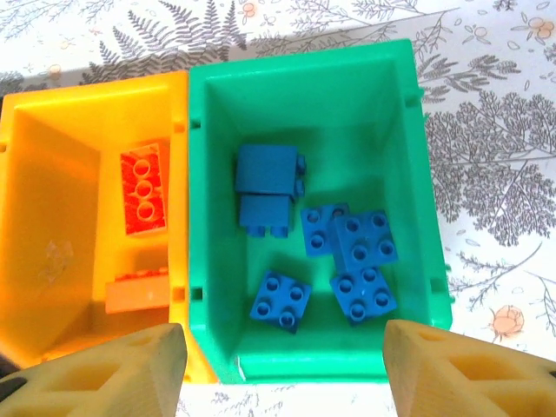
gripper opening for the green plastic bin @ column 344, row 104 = 0.119 metres
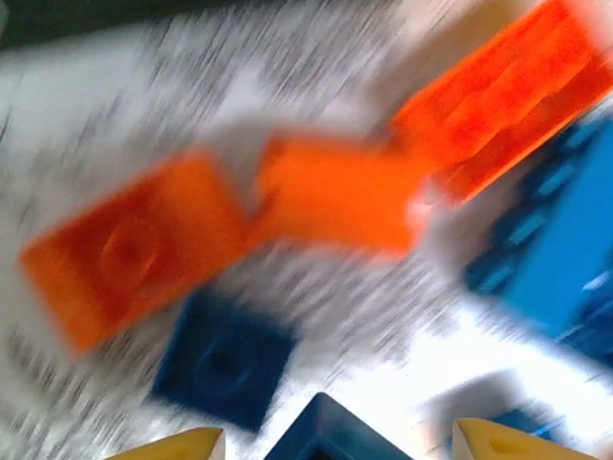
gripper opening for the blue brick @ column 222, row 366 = 0.031 metres
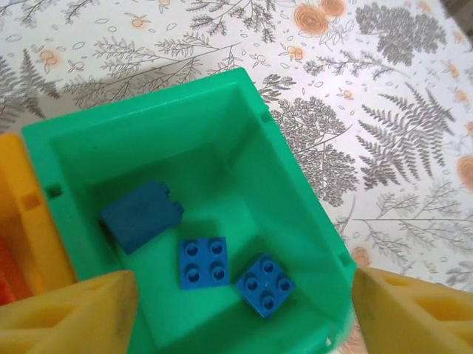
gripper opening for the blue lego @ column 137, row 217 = 0.038 metres
